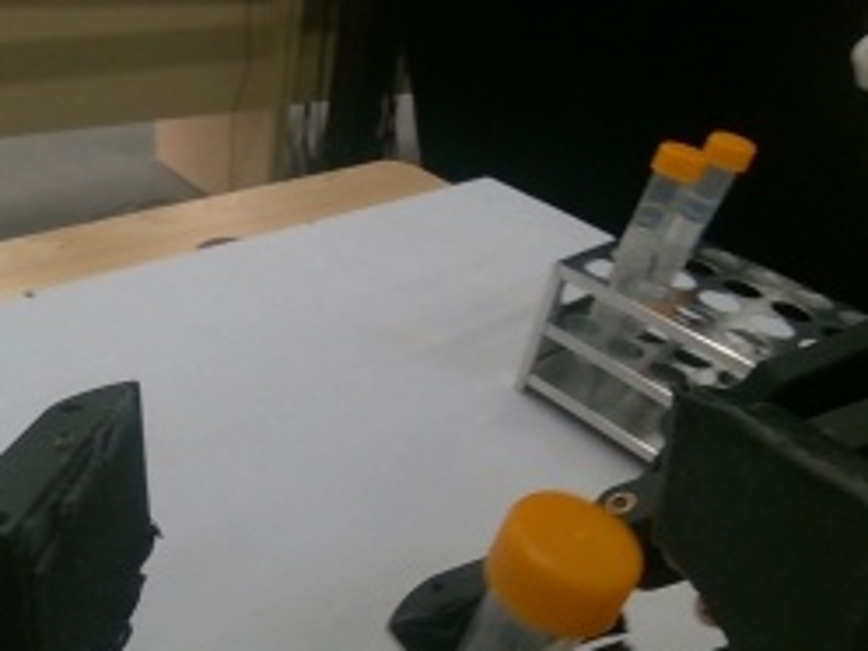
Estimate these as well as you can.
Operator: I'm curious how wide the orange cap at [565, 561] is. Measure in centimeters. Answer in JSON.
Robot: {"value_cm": 1.9}
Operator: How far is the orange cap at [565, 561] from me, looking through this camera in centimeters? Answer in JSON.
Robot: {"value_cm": 10.8}
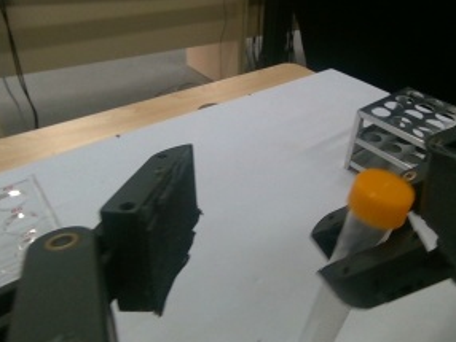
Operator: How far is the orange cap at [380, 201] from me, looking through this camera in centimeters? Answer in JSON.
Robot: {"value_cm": 11.2}
